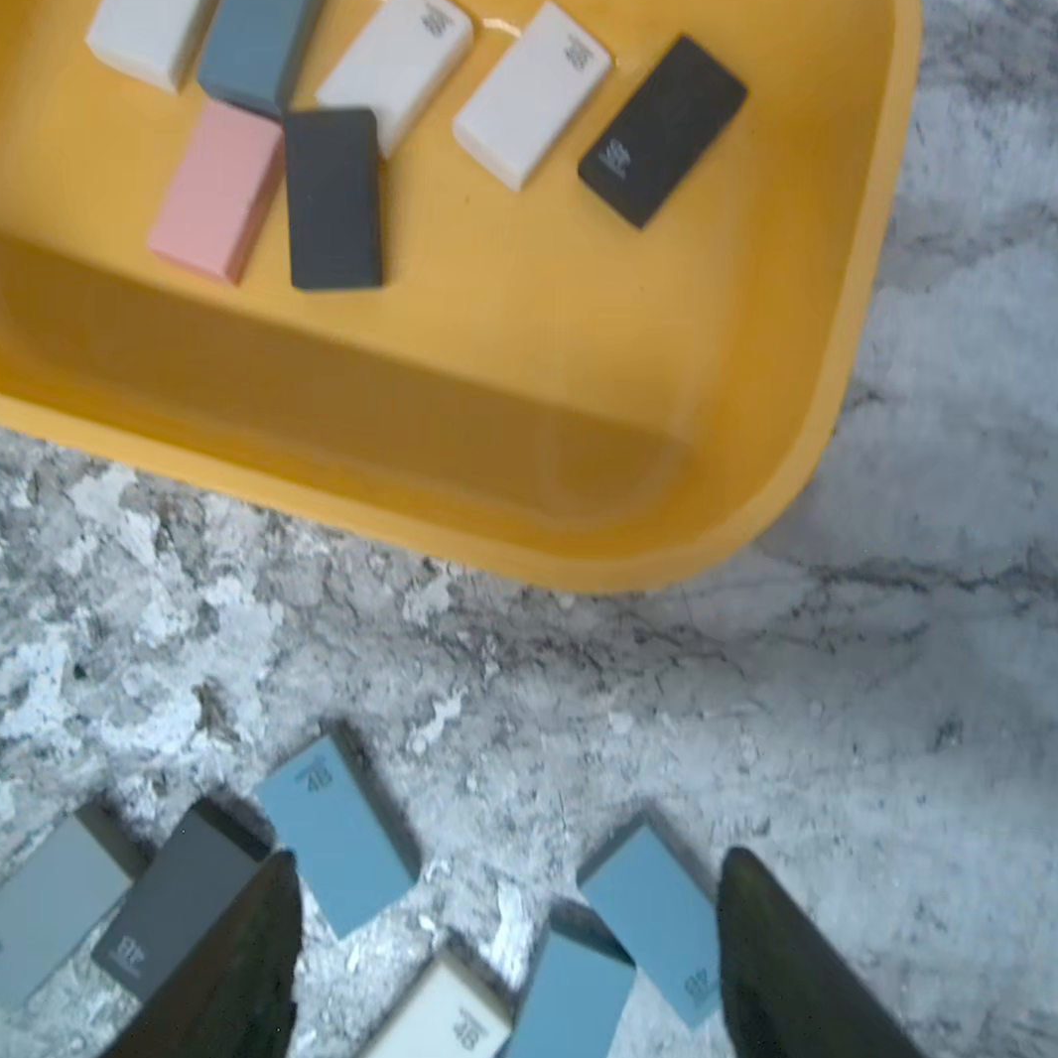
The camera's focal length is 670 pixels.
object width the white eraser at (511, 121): 0.026 m
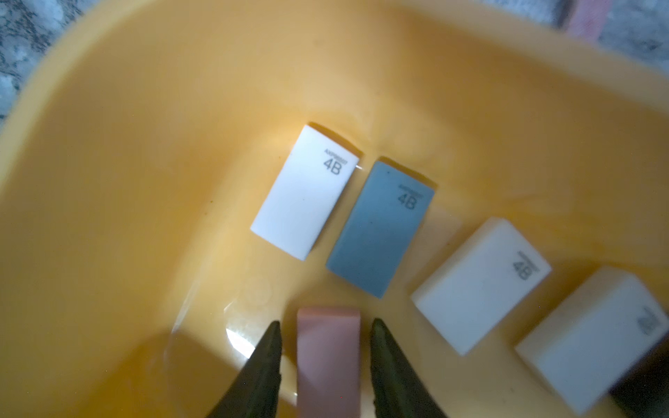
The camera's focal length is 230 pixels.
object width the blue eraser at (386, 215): 0.025 m
